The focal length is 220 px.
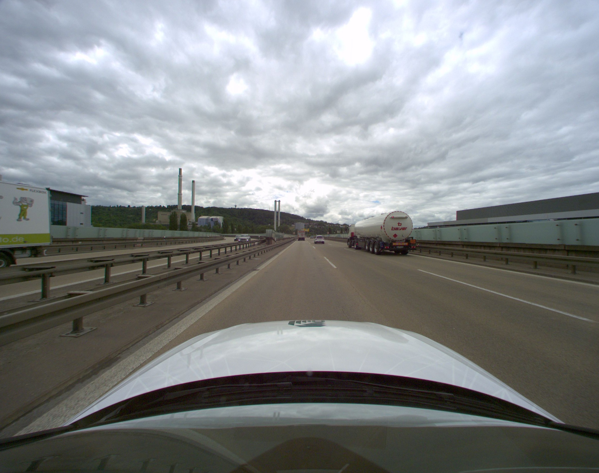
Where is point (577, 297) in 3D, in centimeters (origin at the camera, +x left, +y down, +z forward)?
(-654, 147, 536)

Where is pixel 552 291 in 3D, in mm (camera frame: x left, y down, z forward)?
(-6579, 1478, 5926)

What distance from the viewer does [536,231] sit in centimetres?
1047

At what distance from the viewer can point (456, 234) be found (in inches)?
629

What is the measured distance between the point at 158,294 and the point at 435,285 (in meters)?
7.54

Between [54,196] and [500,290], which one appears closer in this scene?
[500,290]

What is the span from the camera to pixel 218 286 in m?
6.61

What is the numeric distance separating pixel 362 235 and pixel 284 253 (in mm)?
9278

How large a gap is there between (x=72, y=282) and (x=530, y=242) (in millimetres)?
18032

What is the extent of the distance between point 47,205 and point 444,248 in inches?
845

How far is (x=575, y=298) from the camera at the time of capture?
5.32m

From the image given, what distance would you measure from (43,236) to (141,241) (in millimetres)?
18216

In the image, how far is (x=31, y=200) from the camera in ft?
29.5

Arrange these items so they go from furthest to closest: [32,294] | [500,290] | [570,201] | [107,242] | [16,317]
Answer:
[570,201]
[107,242]
[500,290]
[32,294]
[16,317]

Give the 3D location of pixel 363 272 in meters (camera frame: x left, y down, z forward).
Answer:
(-2.46, 1.51, 9.29)

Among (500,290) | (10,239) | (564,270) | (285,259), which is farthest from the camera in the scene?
(285,259)

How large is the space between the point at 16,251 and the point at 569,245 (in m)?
22.1

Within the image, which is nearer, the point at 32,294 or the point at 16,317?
the point at 16,317

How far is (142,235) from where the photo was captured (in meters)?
28.3

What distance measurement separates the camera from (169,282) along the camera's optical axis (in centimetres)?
493

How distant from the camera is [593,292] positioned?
585cm

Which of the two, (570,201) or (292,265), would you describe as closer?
(292,265)

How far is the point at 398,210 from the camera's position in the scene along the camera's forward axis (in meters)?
16.2
